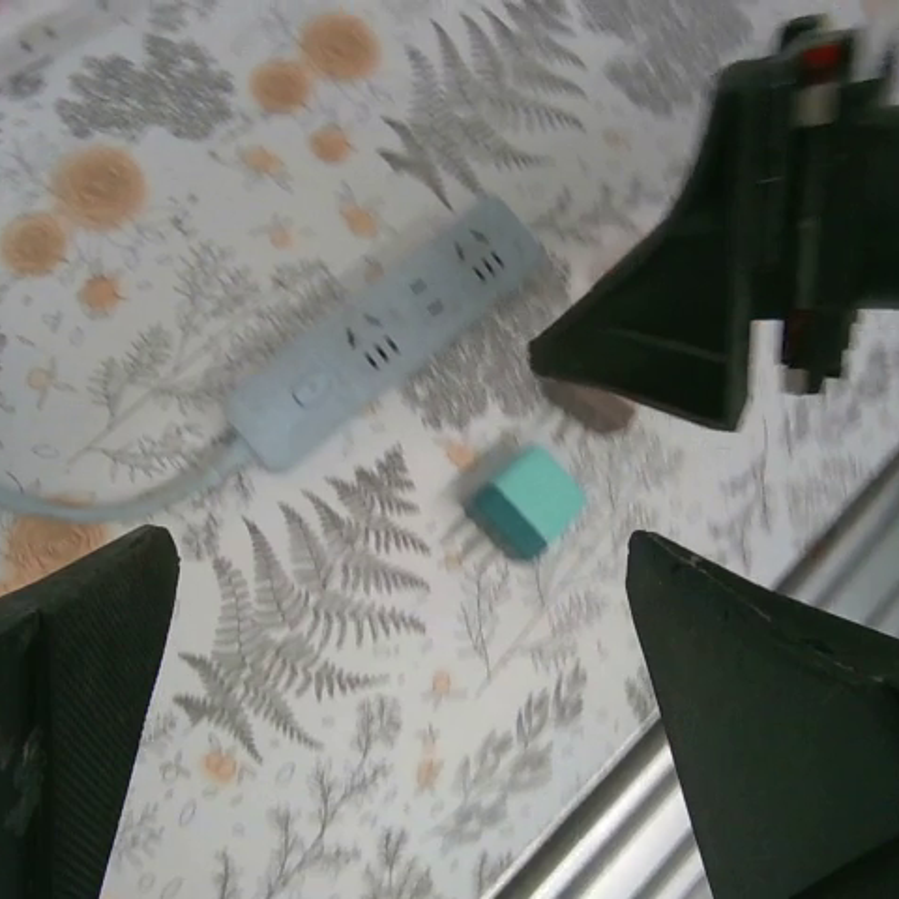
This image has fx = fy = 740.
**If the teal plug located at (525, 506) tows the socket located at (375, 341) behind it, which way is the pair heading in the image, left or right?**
Right.

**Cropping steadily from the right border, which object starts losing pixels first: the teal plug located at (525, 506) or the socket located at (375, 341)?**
The teal plug.

